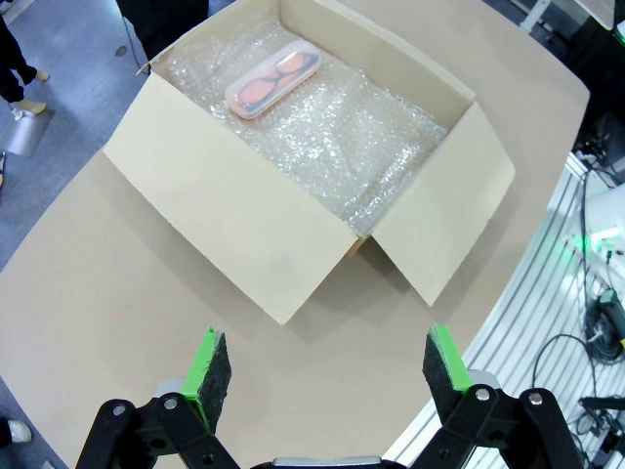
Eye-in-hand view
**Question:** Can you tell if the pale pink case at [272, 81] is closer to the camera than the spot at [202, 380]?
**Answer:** no

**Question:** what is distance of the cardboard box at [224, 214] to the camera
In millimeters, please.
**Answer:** 383mm

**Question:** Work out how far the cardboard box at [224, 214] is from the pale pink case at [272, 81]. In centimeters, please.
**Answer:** 23.0cm

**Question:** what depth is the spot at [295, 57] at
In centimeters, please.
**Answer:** 49.8cm

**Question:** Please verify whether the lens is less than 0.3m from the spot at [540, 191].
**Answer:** no

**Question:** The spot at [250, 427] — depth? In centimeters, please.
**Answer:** 39.2cm

